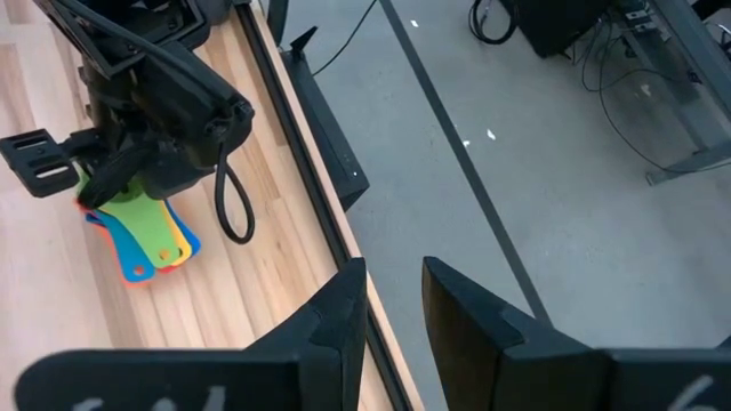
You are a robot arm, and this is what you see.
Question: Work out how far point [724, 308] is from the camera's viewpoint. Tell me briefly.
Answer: Measured from the camera, point [724, 308] is 204.8 centimeters away.

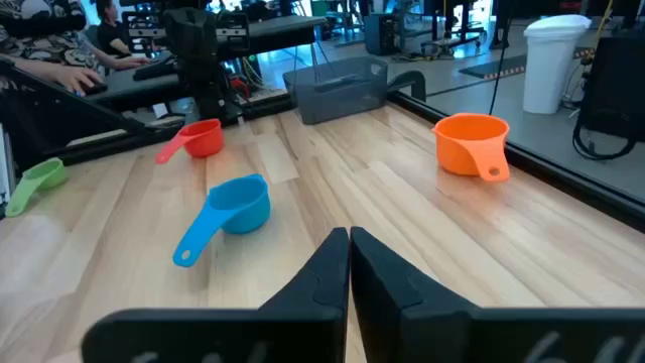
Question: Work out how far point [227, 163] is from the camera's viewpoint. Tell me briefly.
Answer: Measured from the camera, point [227, 163] is 54.9 centimeters away.

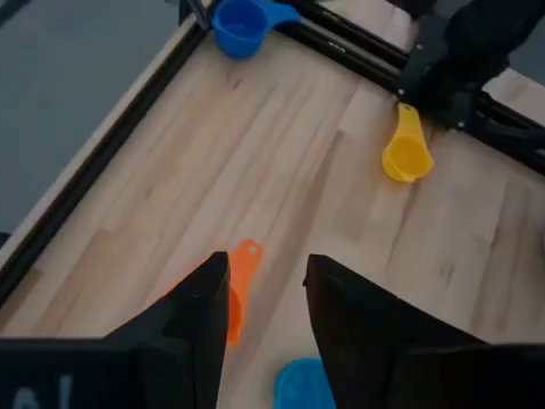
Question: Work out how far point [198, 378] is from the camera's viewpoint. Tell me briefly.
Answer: Measured from the camera, point [198, 378] is 6.1 centimeters away.

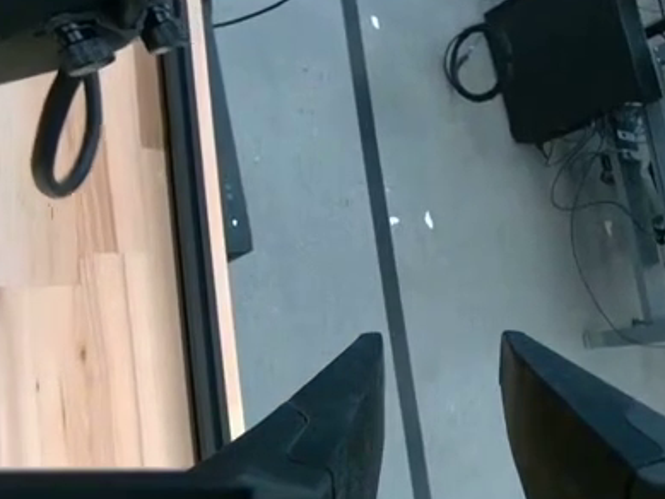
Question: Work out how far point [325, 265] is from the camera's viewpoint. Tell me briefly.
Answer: Measured from the camera, point [325, 265] is 159.1 centimeters away.

